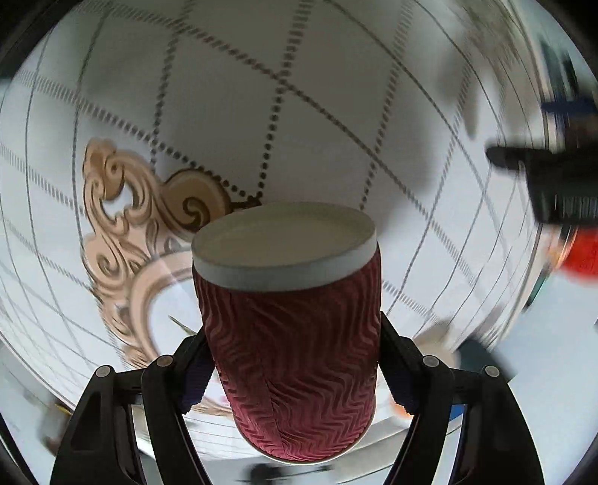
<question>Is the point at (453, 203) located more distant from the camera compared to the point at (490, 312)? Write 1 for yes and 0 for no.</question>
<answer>0</answer>
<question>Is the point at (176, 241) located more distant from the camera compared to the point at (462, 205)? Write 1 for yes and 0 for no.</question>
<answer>0</answer>
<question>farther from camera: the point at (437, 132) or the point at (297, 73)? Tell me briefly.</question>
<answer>The point at (437, 132), I'd say.</answer>
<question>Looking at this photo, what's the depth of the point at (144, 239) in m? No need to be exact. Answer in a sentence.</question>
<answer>Its depth is about 0.09 meters.</answer>
